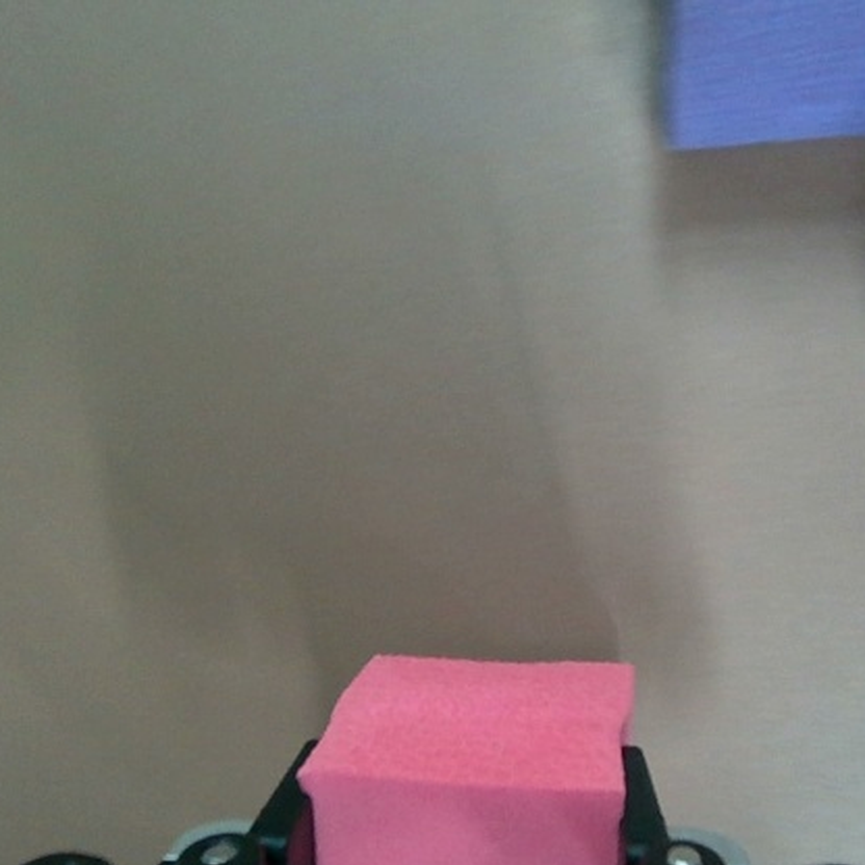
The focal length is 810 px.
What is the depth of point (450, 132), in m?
0.199
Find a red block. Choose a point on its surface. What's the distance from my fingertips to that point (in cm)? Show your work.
Where the fingertips would meet: at (473, 812), depth ≈ 16.4 cm
Red block: at (460, 822), depth ≈ 12.7 cm
Ahead = object depth − fingertip depth = 12.7 − 16.4 = -3.7 cm
Right of the fingertips ≈ 0.0 cm
Down from the fingertips ≈ -1.2 cm
Straight-line distance = √(ahead² + right² + down²) = √((-3.7)² + 0.0² + (-1.2)²) = 3.9 cm
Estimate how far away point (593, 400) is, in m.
0.193
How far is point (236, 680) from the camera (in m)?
0.207
